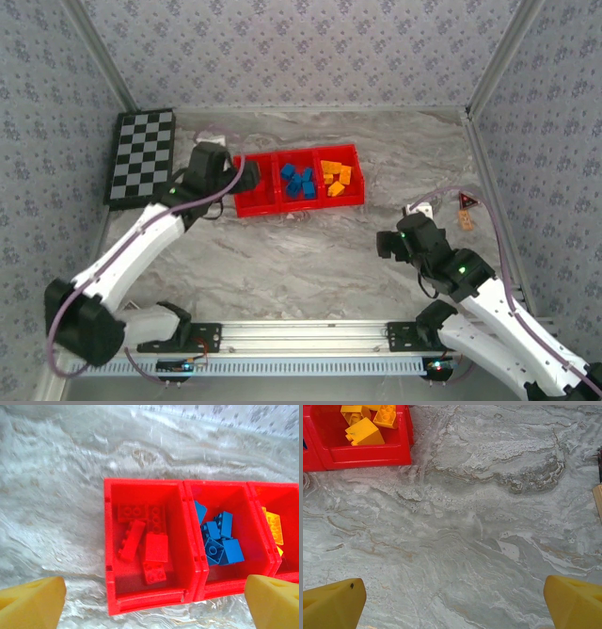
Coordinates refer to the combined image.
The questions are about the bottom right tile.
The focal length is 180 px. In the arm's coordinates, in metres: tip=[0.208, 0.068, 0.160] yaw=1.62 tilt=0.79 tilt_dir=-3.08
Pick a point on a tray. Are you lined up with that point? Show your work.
Tray: pixel (364, 455)
Where the gripper would land, going straight down: (456, 584)
Offset right in the image ≈ -0.122 m
Offset up in the image ≈ 0.165 m
Image right, in the arm's axes = (cos(yaw), sin(yaw)) = (cos(1.62), sin(1.62)) = (-0.049, 0.999)
Image up, in the arm's axes = (-sin(yaw), cos(yaw)) = (-0.999, -0.049)
Move = offset right · image right + offset up · image up = -0.122 · (-0.049, 0.999) + 0.165 · (-0.999, -0.049) = (-0.159, -0.130) m
New position = tip + move = (0.208, 0.068) + (-0.159, -0.130) = (0.049, -0.062) m
Length of the move = √((-0.159)² + (-0.130)²) = 0.205 m
Lined up (within 0.02 m)? 0.205 ≥ 0.02, so no
